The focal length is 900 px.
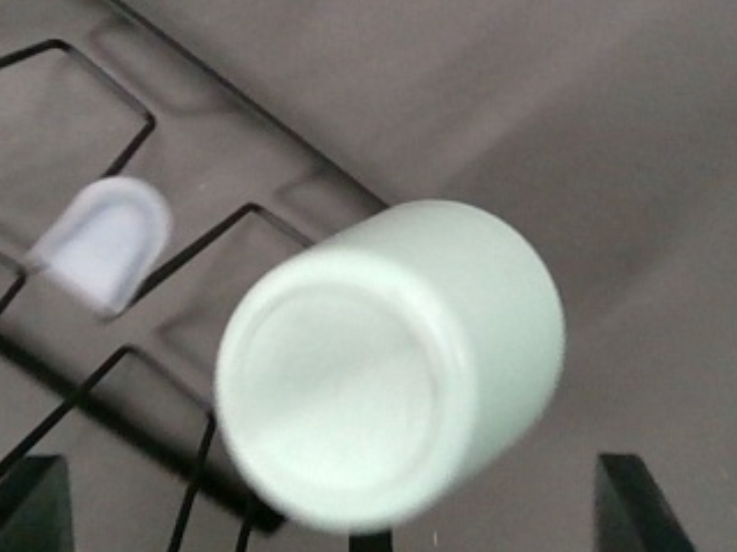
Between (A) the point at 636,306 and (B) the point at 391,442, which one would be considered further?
(A) the point at 636,306

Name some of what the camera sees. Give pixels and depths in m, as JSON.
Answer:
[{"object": "grey-green cup", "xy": [391, 363], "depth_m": 0.173}]

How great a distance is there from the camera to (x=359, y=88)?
0.32 m

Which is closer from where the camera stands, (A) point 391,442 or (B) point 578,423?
(A) point 391,442

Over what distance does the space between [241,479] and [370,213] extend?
11.8cm

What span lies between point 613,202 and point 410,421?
191 mm

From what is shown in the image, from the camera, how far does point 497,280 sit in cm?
20.0

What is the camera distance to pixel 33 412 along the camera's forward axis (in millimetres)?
349

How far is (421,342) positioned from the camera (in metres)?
0.17

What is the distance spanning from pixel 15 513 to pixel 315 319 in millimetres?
63

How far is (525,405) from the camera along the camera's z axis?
200 millimetres

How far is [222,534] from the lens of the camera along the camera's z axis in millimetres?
373

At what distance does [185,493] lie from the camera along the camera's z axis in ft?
1.20

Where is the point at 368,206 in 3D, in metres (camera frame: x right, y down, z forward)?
(0.000, -0.026, 0.332)

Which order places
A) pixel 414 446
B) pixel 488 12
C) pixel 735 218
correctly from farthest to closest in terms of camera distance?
pixel 735 218, pixel 488 12, pixel 414 446

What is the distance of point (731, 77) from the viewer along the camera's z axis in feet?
1.06

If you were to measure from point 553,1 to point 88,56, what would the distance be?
0.545 ft

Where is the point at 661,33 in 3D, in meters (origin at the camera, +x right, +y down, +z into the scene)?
(0.107, -0.088, 0.316)
